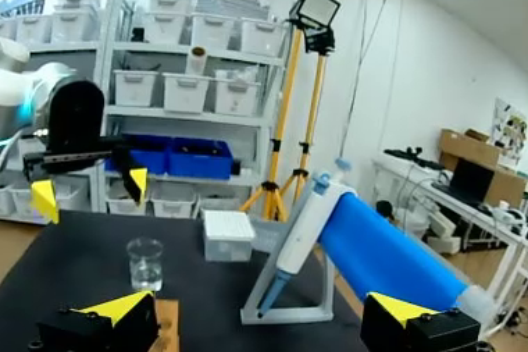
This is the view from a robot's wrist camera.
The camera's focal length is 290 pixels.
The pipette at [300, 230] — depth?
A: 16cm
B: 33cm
B
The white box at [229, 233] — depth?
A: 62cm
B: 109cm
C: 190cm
A
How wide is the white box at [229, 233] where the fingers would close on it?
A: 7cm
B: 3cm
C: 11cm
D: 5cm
C
